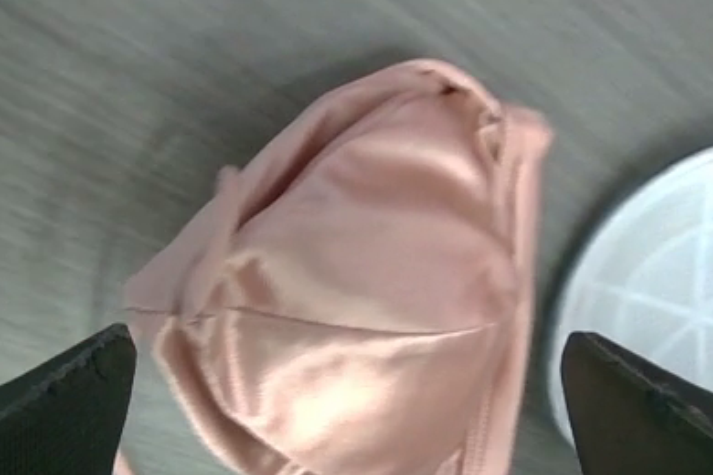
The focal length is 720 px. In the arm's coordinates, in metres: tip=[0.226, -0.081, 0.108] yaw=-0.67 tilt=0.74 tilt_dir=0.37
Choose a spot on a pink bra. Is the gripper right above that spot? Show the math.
Pink bra: pixel (335, 316)
Where the gripper would land: (302, 301)
Offset right in the image ≈ 0.008 m
Offset up in the image ≈ -0.005 m
Image right, in the arm's axes = (cos(yaw), sin(yaw)) = (cos(-0.67), sin(-0.67)) = (0.784, -0.621)
Image up, in the arm's axes = (-sin(yaw), cos(yaw)) = (0.621, 0.784)
Move = offset right × image right + offset up × image up = 0.008 × (0.784, -0.621) + (-0.005) × (0.621, 0.784) = (0.003, -0.009) m
Goal = tip + move = (0.226, -0.081) + (0.003, -0.009) = (0.229, -0.090) m
Distance to move = √(0.003² + (-0.009)²) = 0.009 m
Lined up (within 0.02 m)? 0.009 < 0.02, so yes
